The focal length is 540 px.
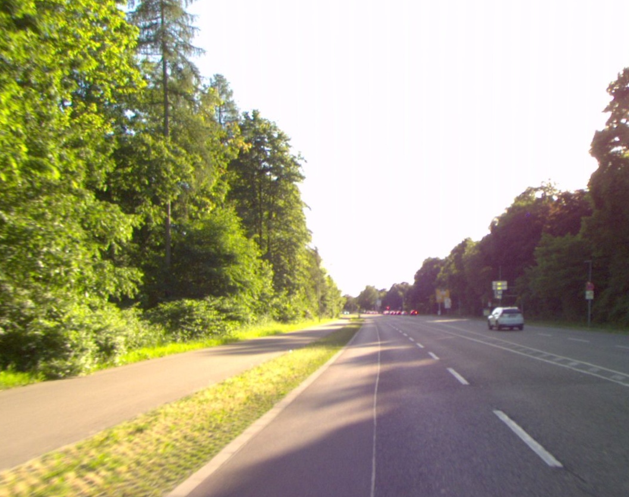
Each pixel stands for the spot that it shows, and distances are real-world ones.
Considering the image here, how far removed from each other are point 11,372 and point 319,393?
276 inches

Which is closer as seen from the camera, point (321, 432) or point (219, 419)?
point (321, 432)

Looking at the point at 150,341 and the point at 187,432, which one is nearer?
the point at 187,432

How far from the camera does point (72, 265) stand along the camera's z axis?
12724mm

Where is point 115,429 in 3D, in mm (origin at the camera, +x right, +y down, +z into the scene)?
(-2841, 2675, 8166)

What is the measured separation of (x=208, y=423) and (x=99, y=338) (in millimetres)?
9296

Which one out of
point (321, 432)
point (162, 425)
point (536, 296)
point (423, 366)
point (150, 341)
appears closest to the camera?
point (321, 432)

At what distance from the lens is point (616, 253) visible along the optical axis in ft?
131

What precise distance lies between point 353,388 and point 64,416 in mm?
5406

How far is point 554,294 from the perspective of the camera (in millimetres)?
52827

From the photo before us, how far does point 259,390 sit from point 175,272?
2121 cm

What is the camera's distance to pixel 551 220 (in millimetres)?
59201

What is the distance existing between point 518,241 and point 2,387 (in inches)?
2773

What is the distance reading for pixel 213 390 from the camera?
455 inches

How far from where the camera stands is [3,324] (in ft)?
42.2

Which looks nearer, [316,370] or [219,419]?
[219,419]

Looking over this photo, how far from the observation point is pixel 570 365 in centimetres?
1411

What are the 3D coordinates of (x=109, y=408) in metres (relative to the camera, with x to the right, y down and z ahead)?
(-3.52, 2.87, 9.94)

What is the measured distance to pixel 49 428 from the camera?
8401mm

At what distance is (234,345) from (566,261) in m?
30.8

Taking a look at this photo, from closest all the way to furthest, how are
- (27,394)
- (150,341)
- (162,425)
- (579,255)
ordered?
(162,425) → (27,394) → (150,341) → (579,255)

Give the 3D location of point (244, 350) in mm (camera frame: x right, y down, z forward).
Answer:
(-2777, 4381, 23224)

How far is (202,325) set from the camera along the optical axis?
2500cm
